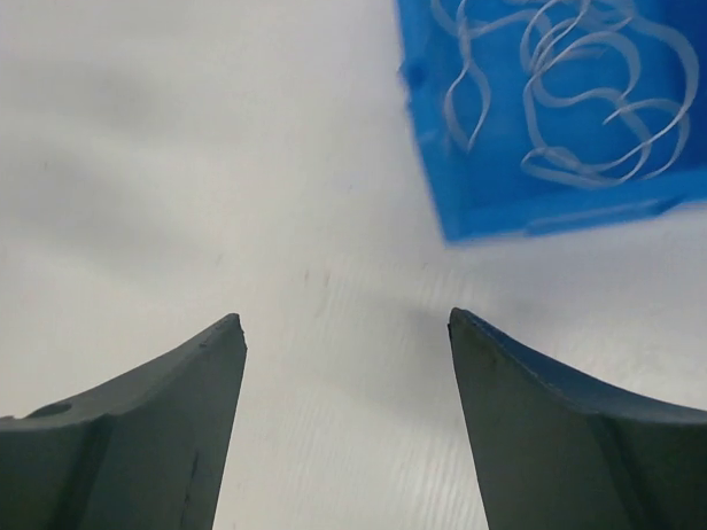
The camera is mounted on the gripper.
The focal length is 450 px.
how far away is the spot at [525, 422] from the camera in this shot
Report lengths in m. 0.087
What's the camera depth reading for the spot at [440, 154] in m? 0.201
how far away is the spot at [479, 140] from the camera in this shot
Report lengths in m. 0.291
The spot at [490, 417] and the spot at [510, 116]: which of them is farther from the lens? spot at [510, 116]
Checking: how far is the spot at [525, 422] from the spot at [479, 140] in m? 0.237
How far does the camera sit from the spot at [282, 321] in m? 0.329
